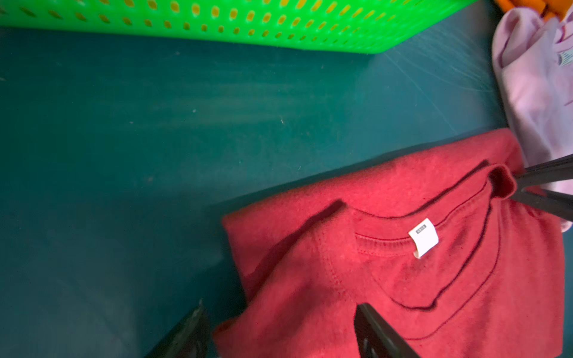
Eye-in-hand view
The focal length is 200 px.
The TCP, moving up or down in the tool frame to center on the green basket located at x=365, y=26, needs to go 0.111 meters up.
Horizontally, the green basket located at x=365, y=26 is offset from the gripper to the right.
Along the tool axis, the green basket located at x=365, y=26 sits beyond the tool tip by 0.073 meters.
